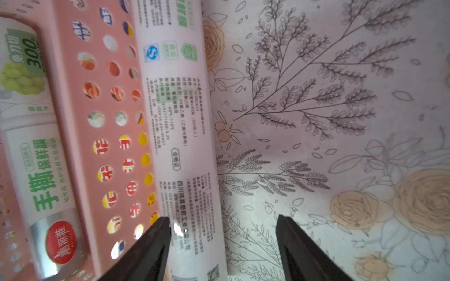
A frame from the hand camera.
As viewed from the wrist camera, by how much is the white plastic wrap roll at (167, 21) above or below the gripper's line? 4.1 inches up
Along the approach direction, how far is the white plastic wrap roll at (167, 21) past the fingertips? 2.0 inches
Find the left/right offset of the white plastic wrap roll at (167, 21) relative to the tips of the gripper. 1.3 inches left
